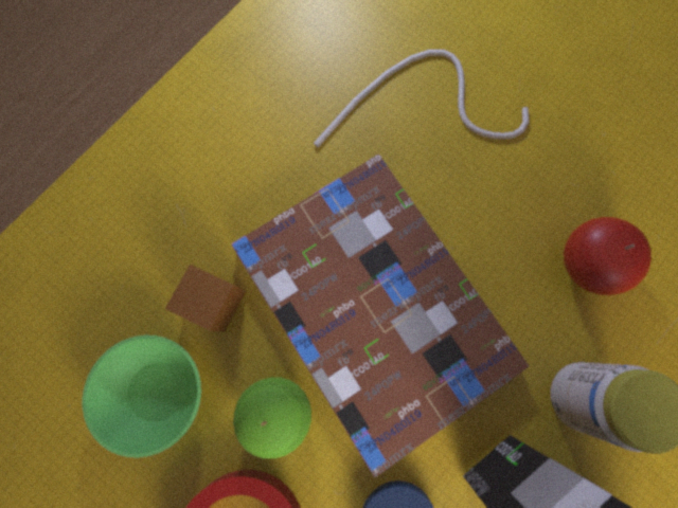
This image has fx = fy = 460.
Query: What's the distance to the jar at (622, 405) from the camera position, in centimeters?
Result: 30.0 centimeters
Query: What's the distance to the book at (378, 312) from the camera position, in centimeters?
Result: 40.8 centimeters
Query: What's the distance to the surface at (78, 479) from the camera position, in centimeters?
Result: 41.5 centimeters
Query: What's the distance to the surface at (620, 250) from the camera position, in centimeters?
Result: 36.2 centimeters
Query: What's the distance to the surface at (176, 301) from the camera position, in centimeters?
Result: 39.9 centimeters
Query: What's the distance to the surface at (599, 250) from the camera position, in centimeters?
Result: 36.8 centimeters
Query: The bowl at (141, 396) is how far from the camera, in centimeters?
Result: 42.3 centimeters
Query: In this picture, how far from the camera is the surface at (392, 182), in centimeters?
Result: 43.3 centimeters
